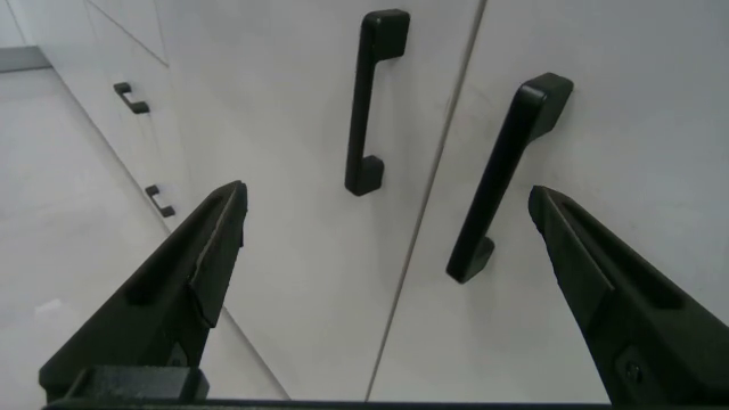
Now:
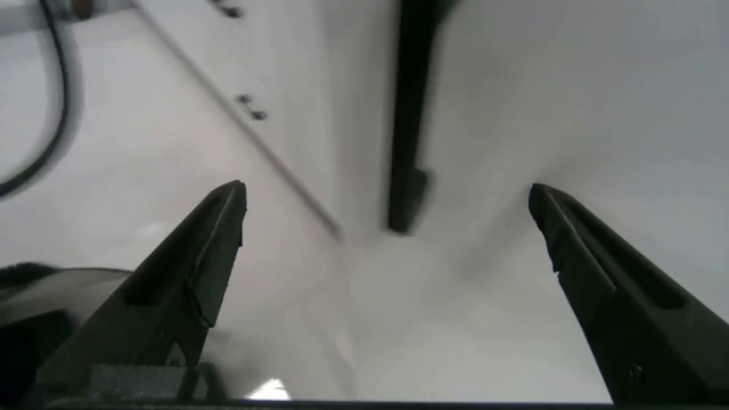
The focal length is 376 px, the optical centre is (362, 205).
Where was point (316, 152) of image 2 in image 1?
hidden
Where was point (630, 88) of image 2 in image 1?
[551, 328]
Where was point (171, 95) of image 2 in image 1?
[75, 170]
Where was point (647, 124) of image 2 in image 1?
[573, 373]
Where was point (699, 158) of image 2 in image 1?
out of view
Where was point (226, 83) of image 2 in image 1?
[136, 171]
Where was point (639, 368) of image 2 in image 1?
on the gripper
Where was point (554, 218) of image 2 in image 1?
on the gripper
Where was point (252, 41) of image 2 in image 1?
[159, 139]
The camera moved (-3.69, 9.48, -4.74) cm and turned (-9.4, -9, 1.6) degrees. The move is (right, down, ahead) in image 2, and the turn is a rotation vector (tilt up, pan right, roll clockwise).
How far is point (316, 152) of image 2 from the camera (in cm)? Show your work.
Same point in image 1: hidden, so can't triangulate
Depth: about 67.5 cm
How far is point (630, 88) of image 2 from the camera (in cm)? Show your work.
Same point in image 1: (551, 328)
Lens distortion: small
Corrected for the turn = (551, 328) rotated by (9.4, 9, -1.6) degrees = (625, 265)
Shift in y = 265 - 88 = 177 px
Pixels from centre = 265 - 205 = 60 px
Depth = (focal length * move down - pixels from centre * move ahead) / shift = (376 * 9.48 - 60 * (-4.74)) / 177 = (3564.48 - (-284.4)) / 177 = 3848.88 / 177 = 21.7 cm
